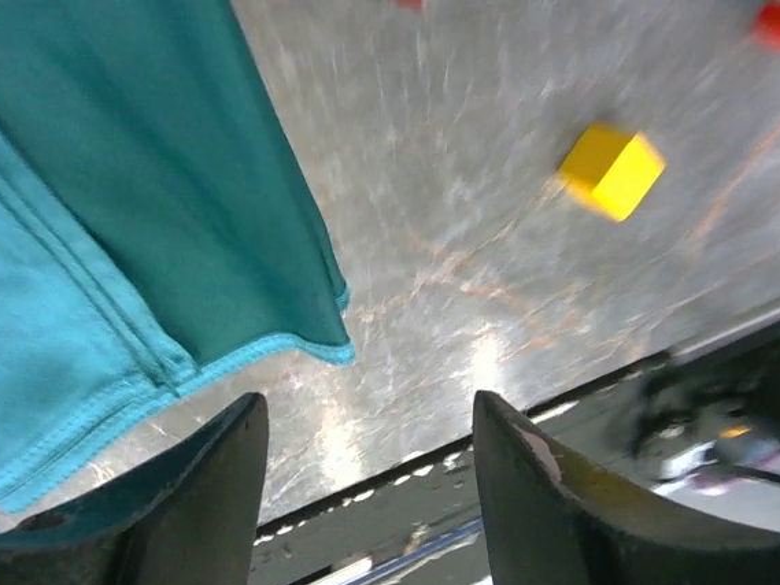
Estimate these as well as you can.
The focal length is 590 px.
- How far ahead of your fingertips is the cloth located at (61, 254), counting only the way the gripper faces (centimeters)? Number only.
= 5.0
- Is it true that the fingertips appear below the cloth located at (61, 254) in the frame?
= yes
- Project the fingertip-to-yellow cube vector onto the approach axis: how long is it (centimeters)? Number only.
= 11.4
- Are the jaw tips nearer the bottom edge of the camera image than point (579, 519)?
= no
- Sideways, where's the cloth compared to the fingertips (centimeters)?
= left 9.2
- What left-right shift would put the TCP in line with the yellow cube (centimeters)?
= right 9.6
